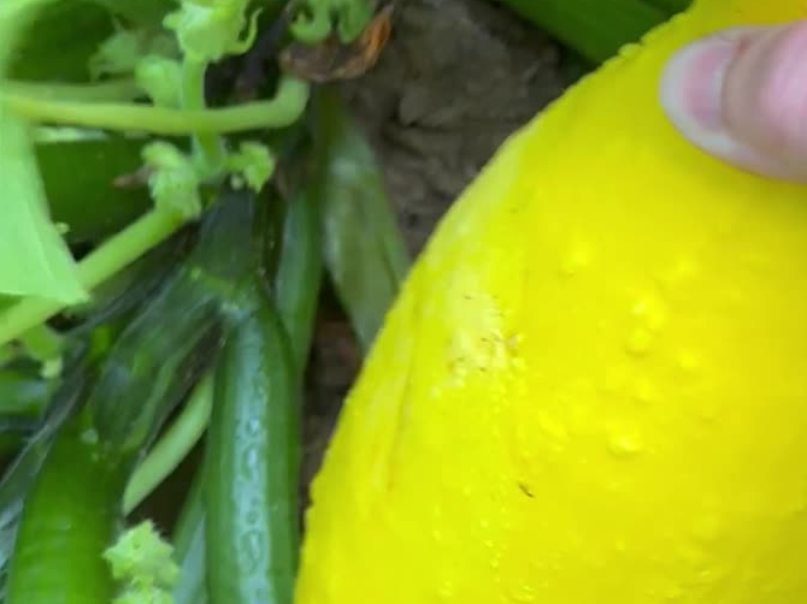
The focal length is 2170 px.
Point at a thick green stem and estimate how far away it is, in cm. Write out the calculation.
Position in the image: (171, 119)
Edge pixels: (17, 112), (304, 110)
Size in pixels = sqrt((304 - 17)**2 + (112 - 110)**2) = 287 px
Real size ~ 5.5 cm
Depth = focal length * real size / size in pixels = 2170 * 5.5 / 287 = 41.6 cm
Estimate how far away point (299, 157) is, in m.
0.51
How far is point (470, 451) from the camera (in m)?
0.39
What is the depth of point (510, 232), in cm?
39.2
